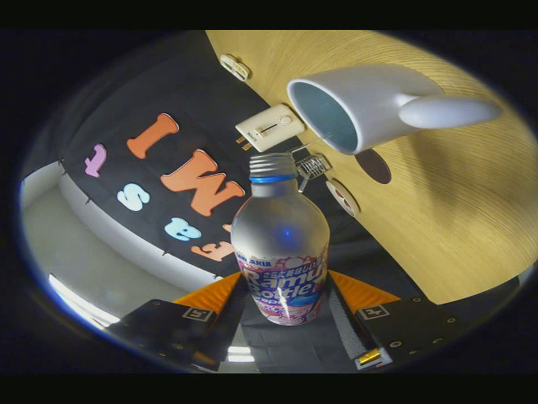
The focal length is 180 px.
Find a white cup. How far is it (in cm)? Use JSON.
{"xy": [360, 106], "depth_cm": 7.4}
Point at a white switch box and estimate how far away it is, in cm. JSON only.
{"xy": [269, 128], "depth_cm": 44.3}
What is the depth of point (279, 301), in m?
0.117
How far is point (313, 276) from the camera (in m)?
0.113
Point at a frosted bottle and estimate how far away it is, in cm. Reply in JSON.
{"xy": [280, 235], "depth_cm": 9.9}
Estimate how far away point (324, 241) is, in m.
0.112
